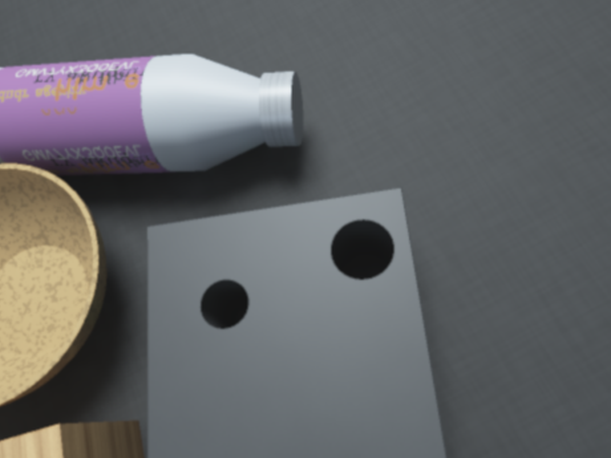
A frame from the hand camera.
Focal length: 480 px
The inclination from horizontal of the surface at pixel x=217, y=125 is 52°.
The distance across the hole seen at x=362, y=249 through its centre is 0.022m.
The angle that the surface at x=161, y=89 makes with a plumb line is 80°.
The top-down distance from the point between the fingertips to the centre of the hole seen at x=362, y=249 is 0.080m.
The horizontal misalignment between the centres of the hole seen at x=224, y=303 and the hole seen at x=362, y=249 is 0.052m.
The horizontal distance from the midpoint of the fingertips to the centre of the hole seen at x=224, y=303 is 0.069m.
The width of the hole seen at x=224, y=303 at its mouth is 0.018m.
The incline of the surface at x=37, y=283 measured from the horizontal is 0°.
